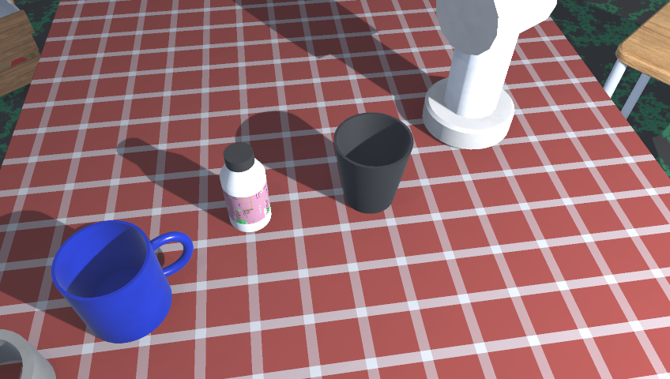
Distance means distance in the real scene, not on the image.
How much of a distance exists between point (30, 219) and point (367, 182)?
15.33 inches

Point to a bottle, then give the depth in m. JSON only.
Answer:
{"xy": [245, 188], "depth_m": 0.539}

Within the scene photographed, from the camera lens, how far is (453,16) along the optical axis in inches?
22.63

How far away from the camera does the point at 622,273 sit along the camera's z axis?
56.2 cm

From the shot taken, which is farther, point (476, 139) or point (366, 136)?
point (476, 139)

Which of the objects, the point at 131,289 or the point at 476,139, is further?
the point at 476,139

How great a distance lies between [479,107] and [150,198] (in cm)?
41.4

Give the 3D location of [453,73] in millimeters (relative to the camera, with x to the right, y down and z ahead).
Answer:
(144, -141, 644)

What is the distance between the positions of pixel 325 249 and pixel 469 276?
15.7 cm

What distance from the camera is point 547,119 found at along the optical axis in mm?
717

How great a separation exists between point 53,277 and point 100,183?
0.670 feet

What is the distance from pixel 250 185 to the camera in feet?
1.770

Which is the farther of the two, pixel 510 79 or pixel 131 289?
pixel 510 79

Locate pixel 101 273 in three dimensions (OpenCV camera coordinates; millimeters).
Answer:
(-239, 86, 540)

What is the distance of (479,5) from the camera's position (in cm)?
53.8

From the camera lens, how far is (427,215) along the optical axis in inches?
24.05

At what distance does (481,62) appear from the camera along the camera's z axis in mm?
602

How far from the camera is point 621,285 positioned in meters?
0.552
